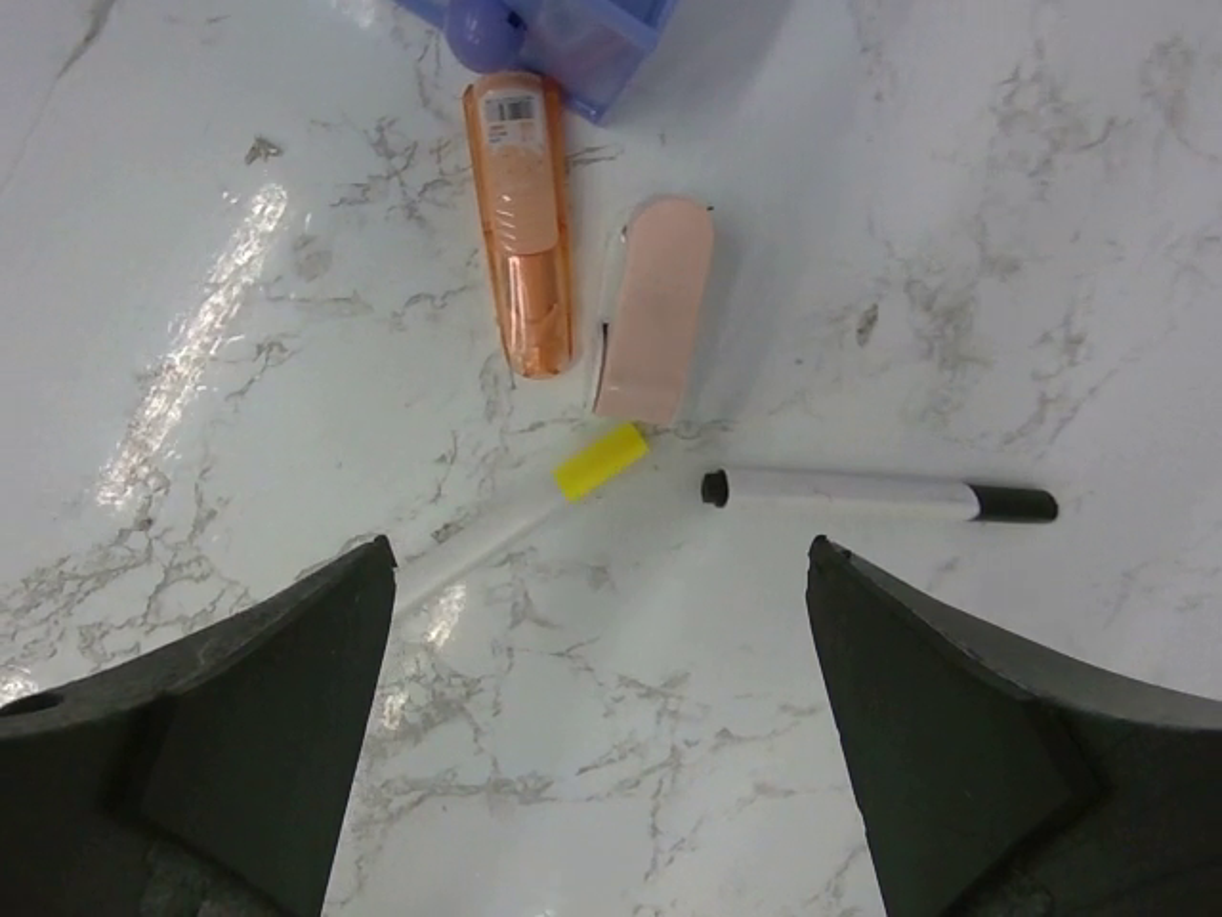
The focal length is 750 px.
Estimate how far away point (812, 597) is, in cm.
14.6
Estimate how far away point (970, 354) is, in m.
0.247
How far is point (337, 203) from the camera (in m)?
0.219
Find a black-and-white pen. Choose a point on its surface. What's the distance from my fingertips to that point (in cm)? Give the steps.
Where the fingertips would meet: at (597, 564), depth ≈ 14.9 cm
Black-and-white pen: at (913, 497), depth ≈ 24.7 cm
Forward = object depth - fingertip depth = 24.7 - 14.9 = 9.8 cm
Right of the fingertips ≈ 10.3 cm
Down from the fingertips ≈ -0.8 cm
Distance = √(forward² + right² + down²) = √(9.8² + 10.3² + (-0.8)²) = 14.2 cm
